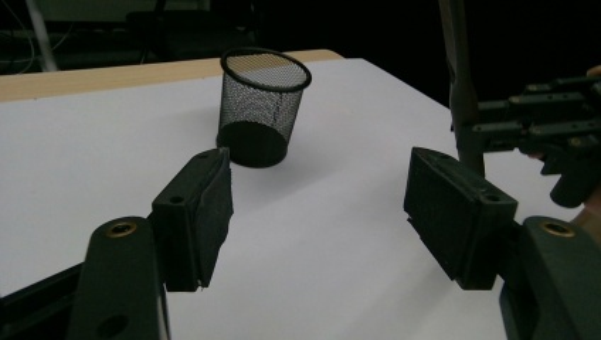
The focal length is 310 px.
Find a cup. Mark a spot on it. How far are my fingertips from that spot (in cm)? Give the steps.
Where the fingertips would meet: at (327, 175), depth ≈ 11.2 cm
Cup: at (264, 105), depth ≈ 28.8 cm
Forward = object depth − fingertip depth = 28.8 − 11.2 = 17.6 cm
Right of the fingertips ≈ -4.3 cm
Down from the fingertips ≈ -6.2 cm
Total distance = √(forward² + right² + down²) = √(17.6² + (-4.3)² + (-6.2)²) = 19.1 cm
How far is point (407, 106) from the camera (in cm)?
55.8
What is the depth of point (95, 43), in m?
1.724
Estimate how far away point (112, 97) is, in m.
0.370
